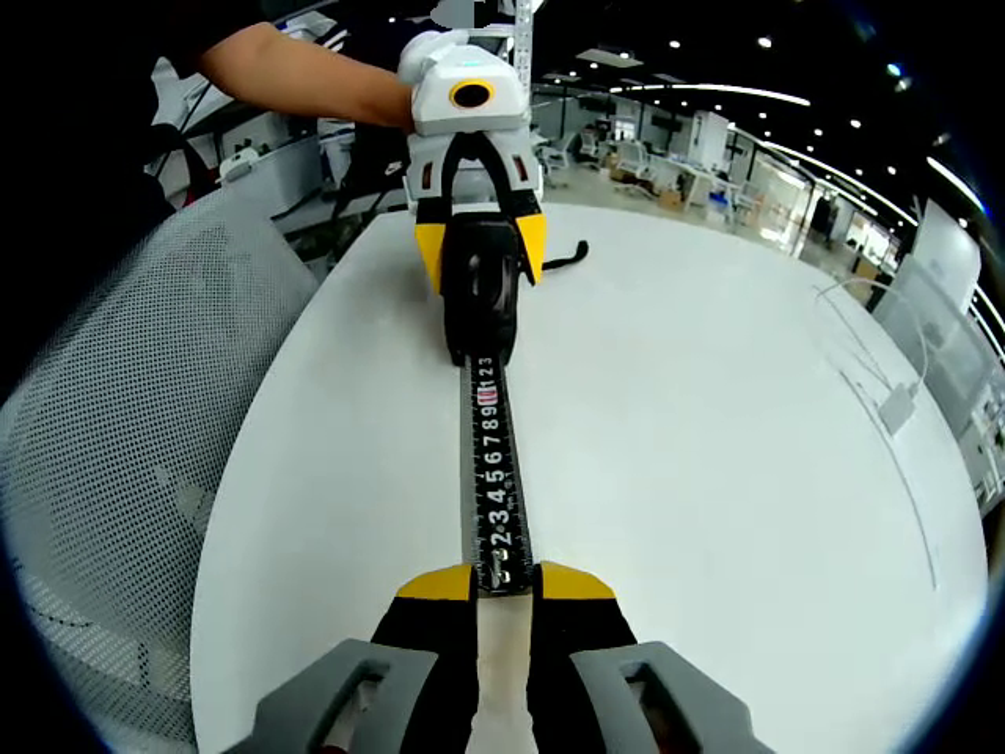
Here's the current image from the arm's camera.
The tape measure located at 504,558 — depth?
0.120 m
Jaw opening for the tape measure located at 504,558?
0.021 m
